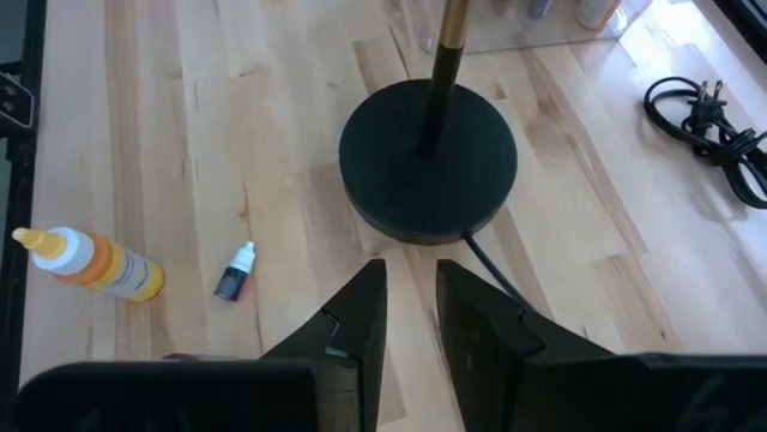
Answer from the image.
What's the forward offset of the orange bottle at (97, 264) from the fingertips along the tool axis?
12.4 centimetres from the fingertips.

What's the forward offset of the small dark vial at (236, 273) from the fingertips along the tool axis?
17.2 centimetres from the fingertips.

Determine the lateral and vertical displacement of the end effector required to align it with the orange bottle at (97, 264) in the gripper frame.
Move 19.3 centimetres to the left and 6.2 centimetres down.

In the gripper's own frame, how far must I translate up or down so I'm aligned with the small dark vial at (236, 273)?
Go 9.4 centimetres down.

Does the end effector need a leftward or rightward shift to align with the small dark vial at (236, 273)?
Left, as far as I can tell.

